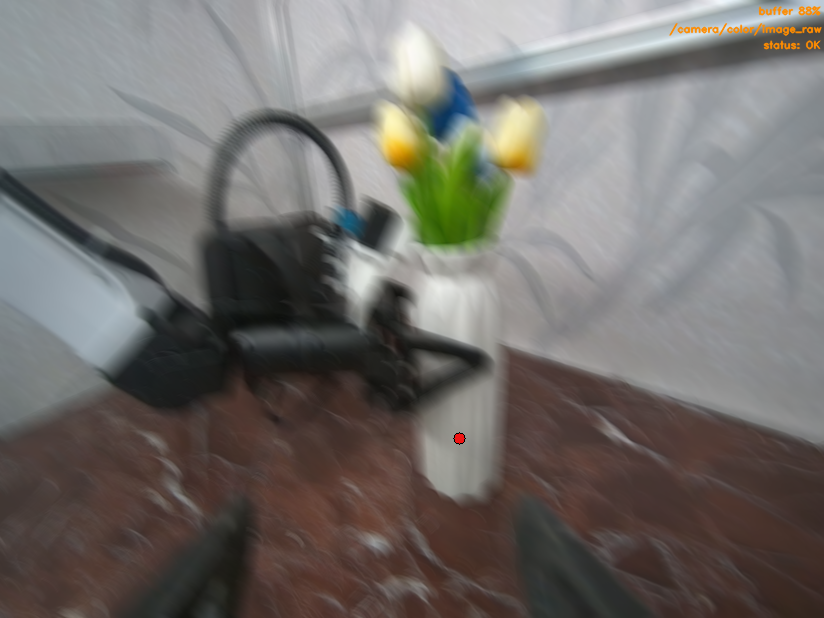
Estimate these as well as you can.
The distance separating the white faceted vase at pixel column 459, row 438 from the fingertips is 23.9 cm.
